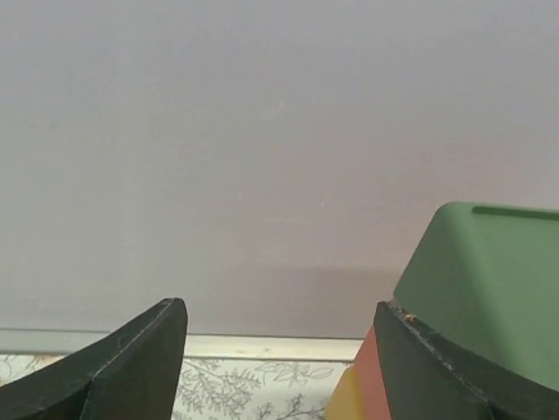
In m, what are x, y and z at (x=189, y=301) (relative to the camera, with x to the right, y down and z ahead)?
(-0.071, 0.073, 0.397)

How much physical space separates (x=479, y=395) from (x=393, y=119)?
0.244m

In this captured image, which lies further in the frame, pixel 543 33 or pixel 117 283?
pixel 117 283

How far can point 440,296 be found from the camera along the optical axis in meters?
0.217

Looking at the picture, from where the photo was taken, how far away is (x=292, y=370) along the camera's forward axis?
39.6 centimetres

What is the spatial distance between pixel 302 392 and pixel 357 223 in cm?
14.0

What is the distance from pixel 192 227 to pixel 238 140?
0.077 m

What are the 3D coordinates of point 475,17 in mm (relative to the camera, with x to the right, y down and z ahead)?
(101, -99, 264)

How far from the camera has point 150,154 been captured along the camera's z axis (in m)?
0.306

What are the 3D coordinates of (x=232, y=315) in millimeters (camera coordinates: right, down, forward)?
(-39, 88, 413)

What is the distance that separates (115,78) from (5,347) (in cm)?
23.6

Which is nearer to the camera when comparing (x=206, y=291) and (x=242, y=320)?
(x=206, y=291)

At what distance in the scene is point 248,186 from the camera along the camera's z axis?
32.9cm

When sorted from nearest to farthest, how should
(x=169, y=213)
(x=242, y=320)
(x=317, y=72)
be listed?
1. (x=317, y=72)
2. (x=169, y=213)
3. (x=242, y=320)

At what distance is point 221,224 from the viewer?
34.9 centimetres

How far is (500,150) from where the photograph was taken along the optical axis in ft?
1.075

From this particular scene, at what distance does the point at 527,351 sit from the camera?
0.572 feet

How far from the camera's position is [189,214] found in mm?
340

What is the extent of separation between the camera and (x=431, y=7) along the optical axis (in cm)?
25.9

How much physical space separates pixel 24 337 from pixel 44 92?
0.212m

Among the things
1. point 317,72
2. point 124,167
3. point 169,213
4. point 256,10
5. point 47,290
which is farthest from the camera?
point 47,290

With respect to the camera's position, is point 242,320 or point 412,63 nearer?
point 412,63

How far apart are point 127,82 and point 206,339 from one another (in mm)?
229
